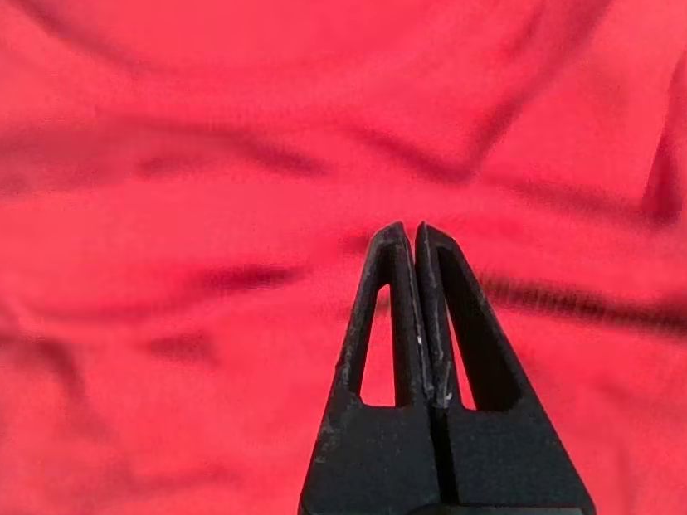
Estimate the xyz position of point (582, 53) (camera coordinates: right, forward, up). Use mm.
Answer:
(74, 160, 63)

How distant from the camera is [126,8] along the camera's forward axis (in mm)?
174

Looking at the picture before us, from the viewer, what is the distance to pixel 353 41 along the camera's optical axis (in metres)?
0.170

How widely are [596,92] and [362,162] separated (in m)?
0.075

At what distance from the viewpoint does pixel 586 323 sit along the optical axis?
17.3cm

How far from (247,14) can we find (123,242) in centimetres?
8.5

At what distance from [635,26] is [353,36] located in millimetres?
89

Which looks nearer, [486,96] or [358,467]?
[358,467]

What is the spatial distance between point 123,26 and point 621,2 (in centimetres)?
16.0

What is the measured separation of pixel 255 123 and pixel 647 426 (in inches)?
6.65

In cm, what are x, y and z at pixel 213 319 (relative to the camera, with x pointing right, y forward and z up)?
(-4.4, 18.2, -2.1)

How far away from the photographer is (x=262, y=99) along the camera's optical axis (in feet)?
0.563

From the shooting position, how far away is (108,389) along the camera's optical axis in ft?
0.623

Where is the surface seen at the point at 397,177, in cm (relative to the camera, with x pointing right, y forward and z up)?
(1.8, 17.1, 2.6)

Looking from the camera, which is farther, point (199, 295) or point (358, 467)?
point (199, 295)

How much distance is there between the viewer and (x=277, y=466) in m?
0.186

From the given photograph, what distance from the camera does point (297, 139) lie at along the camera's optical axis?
0.572 feet

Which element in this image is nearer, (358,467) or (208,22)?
(358,467)

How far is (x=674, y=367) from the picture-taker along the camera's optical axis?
174 mm

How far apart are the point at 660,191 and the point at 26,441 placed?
23.3cm

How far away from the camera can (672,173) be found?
164 mm
